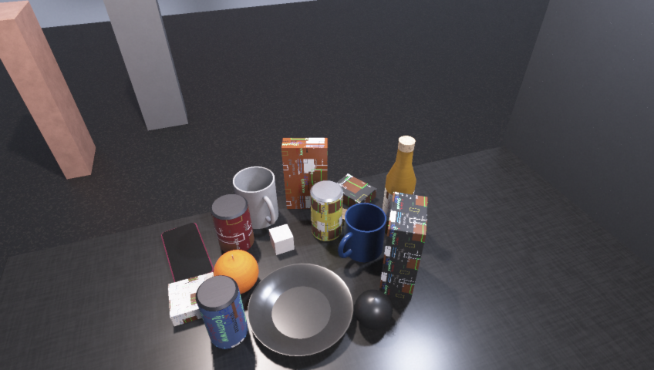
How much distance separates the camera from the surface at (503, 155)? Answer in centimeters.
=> 109.8 centimetres
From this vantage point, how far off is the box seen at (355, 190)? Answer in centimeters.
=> 93.9 centimetres
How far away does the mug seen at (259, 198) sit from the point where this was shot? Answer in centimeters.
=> 83.0 centimetres
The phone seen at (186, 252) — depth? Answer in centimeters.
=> 82.3 centimetres
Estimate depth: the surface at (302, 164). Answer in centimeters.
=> 84.9 centimetres
